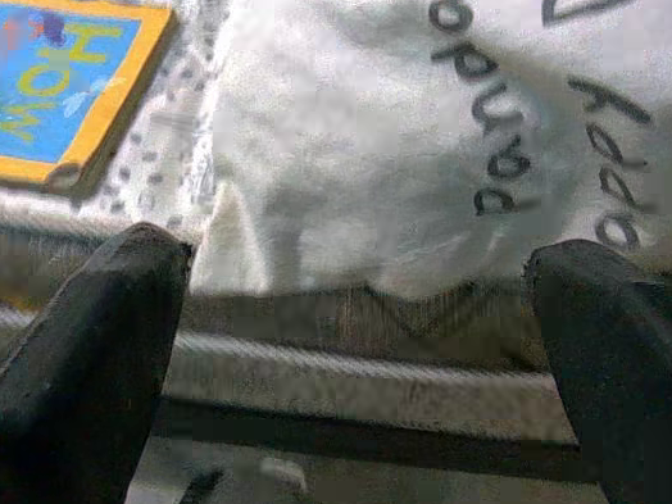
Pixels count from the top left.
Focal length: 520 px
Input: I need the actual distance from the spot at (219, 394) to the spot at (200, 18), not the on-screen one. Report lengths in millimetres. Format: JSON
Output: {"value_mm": 279}
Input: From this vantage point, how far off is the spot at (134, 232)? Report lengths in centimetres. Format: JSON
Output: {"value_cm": 9.0}
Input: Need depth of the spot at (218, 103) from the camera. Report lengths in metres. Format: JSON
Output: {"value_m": 0.237}
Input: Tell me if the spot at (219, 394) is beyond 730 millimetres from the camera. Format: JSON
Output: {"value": false}
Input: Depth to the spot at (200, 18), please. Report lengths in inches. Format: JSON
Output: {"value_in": 14.7}
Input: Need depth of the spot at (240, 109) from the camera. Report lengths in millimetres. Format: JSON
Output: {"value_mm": 224}
